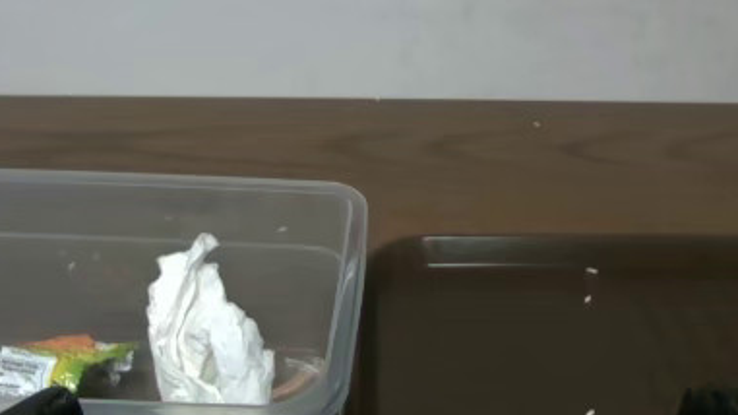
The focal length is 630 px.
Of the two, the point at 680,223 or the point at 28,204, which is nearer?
the point at 28,204

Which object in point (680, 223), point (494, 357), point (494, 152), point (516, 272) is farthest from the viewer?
point (494, 152)

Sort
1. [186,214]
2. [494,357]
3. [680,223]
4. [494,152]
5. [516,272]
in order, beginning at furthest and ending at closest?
[494,152] → [680,223] → [516,272] → [494,357] → [186,214]

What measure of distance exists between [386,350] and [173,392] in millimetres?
109

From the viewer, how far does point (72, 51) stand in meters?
0.59

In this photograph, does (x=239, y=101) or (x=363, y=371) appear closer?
(x=363, y=371)

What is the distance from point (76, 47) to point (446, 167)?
0.37 meters

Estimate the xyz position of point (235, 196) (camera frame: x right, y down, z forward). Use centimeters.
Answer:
(-6.0, -0.5, 28.4)

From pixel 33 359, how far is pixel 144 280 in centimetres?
6.1

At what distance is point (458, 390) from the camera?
0.30 m

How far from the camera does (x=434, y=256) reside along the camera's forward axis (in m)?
0.39

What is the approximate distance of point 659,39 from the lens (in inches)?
22.54

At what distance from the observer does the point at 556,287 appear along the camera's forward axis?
36.9cm

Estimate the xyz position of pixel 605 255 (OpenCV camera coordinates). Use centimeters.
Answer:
(14.7, 2.9, 38.8)

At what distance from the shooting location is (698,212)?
1.461ft

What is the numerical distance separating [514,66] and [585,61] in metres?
0.07

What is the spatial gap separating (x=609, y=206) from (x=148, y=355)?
12.66 inches

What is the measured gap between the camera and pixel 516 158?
51.1 cm

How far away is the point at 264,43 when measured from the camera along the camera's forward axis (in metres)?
0.58

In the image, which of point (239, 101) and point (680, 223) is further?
point (239, 101)

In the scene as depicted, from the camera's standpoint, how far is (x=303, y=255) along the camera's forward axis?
296 millimetres

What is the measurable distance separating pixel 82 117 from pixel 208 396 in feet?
1.30

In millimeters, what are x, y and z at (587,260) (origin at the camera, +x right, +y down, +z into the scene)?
(136, 33, 387)
